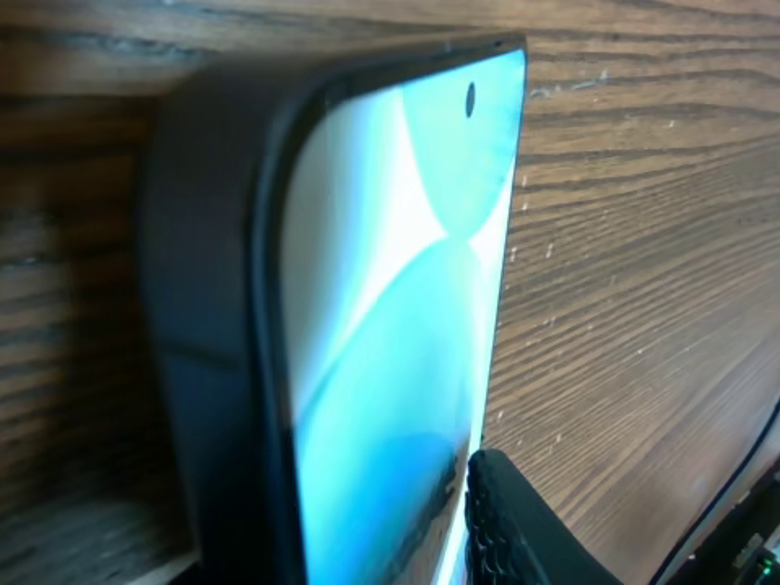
The TCP must translate sideways to align with the phone seen at [329, 179], by 4 mm to the left.
According to the wrist camera, the phone seen at [329, 179] sits relative to the claw's center line at 58 mm up.
